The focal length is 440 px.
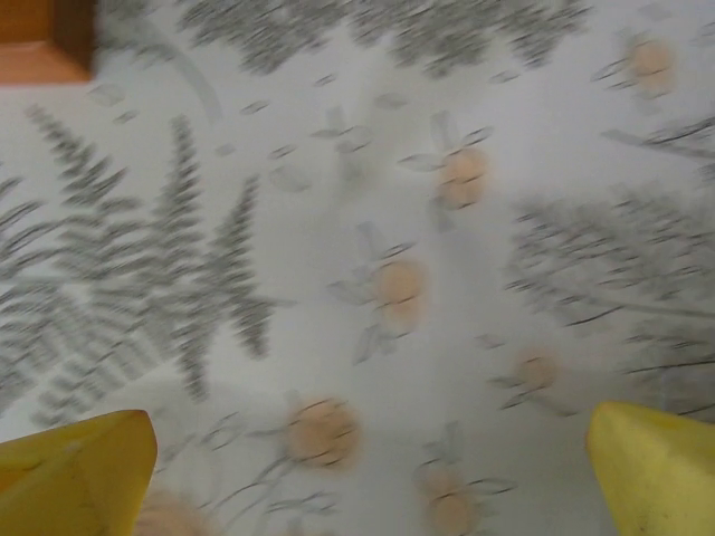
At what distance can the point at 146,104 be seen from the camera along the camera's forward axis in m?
0.125

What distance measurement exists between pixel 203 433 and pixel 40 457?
0.151 feet

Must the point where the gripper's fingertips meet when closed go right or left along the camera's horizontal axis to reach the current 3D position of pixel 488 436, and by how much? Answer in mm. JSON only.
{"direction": "right", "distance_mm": 31}

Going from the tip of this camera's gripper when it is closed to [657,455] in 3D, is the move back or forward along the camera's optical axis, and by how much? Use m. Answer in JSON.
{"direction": "back", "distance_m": 0.021}

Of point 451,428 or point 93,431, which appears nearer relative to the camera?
point 93,431

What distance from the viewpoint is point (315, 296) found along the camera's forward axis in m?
0.117

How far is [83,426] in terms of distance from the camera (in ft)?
0.276

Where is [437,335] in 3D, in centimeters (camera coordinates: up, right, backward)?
(-1.8, 2.0, -11.5)

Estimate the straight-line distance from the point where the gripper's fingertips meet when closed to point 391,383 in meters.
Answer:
0.022

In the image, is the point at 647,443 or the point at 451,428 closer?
the point at 647,443

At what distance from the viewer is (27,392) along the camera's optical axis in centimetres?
11.7

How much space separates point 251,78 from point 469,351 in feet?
0.321

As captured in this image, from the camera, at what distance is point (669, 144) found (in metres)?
0.119

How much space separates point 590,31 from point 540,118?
0.030m

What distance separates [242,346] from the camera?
116mm

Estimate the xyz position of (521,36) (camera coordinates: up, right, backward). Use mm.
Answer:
(67, 46, -124)

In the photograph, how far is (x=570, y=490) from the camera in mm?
110

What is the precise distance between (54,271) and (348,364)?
0.281ft

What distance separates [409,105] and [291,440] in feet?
0.317

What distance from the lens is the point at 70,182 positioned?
12.3 centimetres

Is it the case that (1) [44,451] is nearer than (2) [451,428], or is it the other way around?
(1) [44,451]

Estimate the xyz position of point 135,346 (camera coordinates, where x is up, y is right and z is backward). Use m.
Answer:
(-0.021, -0.061, -0.117)

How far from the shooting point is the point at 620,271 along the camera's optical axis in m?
0.116

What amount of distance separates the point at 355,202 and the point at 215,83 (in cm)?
5.4

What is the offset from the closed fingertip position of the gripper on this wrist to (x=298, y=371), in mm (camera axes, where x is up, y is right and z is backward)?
(7, -18, -21)
